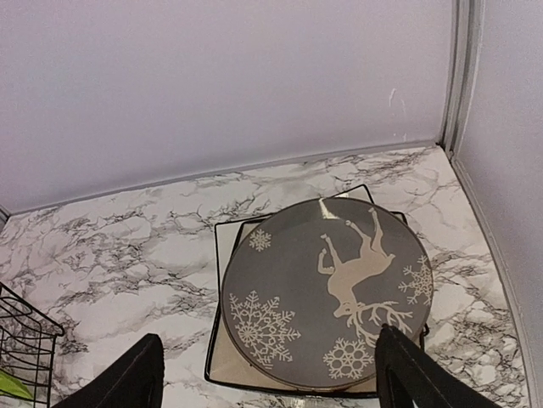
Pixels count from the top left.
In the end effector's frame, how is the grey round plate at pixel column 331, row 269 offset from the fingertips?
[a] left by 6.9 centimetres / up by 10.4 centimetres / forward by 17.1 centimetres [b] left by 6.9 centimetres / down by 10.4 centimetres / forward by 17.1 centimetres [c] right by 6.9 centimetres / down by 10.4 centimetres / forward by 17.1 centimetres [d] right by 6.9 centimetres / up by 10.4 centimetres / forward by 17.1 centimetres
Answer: c
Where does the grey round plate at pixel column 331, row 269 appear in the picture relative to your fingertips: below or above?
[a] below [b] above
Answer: b
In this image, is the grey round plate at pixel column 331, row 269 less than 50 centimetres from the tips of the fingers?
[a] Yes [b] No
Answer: a
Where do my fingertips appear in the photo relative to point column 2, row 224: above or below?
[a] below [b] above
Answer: a
